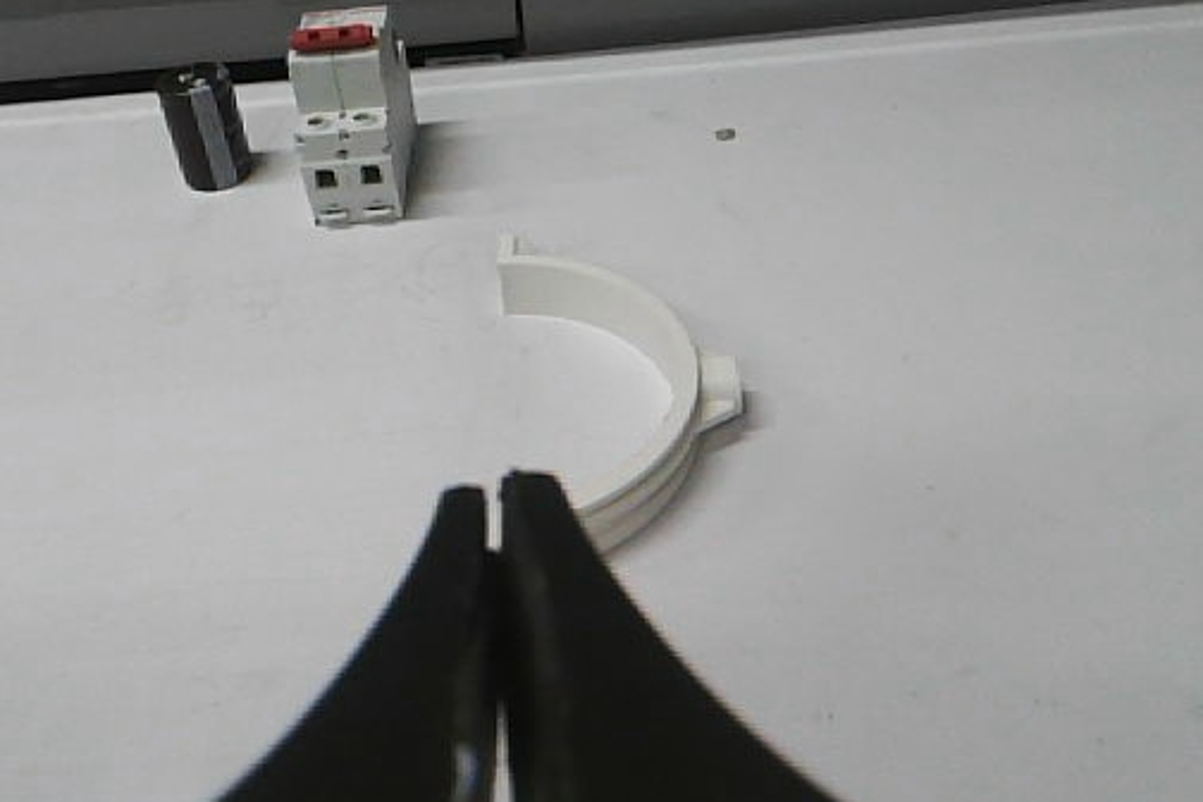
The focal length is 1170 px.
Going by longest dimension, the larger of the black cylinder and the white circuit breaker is the white circuit breaker.
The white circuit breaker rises 70 mm from the table.
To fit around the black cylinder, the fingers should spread 28 mm.
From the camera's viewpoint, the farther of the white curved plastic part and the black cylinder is the black cylinder.
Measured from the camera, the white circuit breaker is 439 mm away.
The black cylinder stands 46 mm high.
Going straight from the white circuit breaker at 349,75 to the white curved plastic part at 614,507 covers 207 mm.
